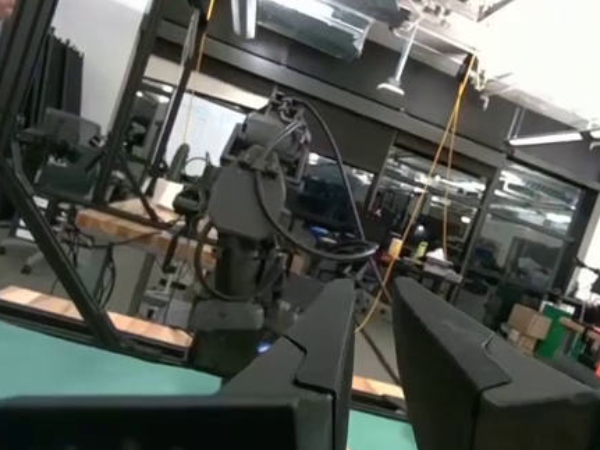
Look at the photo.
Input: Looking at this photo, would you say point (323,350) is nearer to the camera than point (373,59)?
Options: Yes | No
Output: Yes
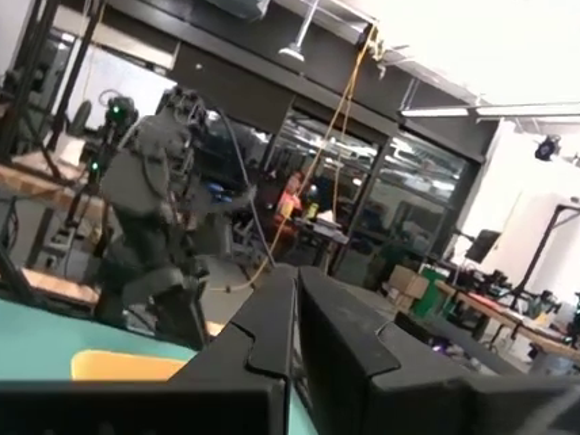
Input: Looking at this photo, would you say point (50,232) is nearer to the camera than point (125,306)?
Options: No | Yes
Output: No
